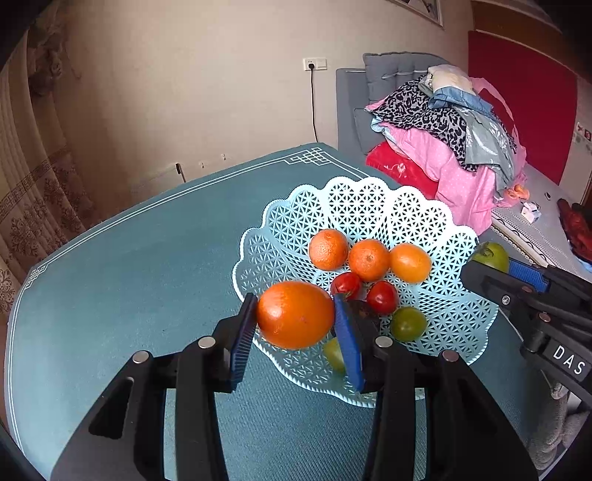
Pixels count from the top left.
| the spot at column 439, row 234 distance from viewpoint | 20.1 cm |
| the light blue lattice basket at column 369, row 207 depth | 24.1 cm |
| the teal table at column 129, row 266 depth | 24.5 cm |
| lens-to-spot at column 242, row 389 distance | 14.9 cm |
